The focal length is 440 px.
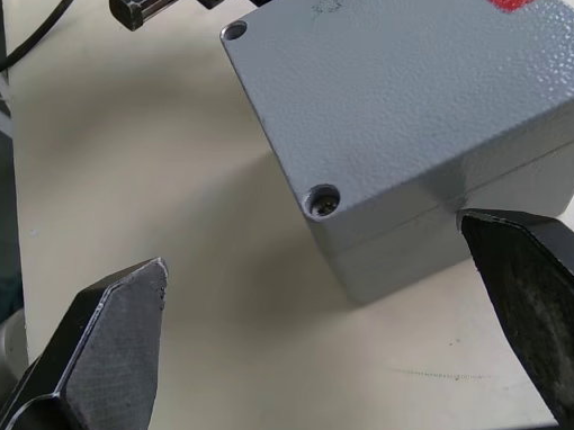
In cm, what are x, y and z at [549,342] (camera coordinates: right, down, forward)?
(4.3, 2.1, 7.2)

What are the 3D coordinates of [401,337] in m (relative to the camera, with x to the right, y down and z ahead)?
(0.036, 0.039, 0.140)

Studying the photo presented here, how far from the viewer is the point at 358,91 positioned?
0.106 metres

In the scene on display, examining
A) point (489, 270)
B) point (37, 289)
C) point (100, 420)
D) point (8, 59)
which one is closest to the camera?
point (100, 420)

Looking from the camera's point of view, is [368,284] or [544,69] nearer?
[544,69]

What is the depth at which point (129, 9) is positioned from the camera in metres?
0.161

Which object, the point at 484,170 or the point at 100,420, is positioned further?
the point at 484,170

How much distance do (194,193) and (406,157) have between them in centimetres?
11.9

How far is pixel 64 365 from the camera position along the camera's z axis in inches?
2.42

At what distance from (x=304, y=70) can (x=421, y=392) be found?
0.099 meters

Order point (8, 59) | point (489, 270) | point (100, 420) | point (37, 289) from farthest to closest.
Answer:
point (8, 59) → point (37, 289) → point (489, 270) → point (100, 420)

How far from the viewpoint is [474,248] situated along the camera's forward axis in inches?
3.72

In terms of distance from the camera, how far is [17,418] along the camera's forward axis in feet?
0.187

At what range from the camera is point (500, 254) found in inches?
3.37

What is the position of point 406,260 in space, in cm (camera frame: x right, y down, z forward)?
(3.4, 1.3, 12.4)

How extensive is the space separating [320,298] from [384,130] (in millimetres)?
73

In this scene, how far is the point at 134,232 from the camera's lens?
0.193 metres

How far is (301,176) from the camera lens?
3.87 inches

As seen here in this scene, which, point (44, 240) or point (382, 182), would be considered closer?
point (382, 182)

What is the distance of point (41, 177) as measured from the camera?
0.231m

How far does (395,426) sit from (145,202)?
138 mm

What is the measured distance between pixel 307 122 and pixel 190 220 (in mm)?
95
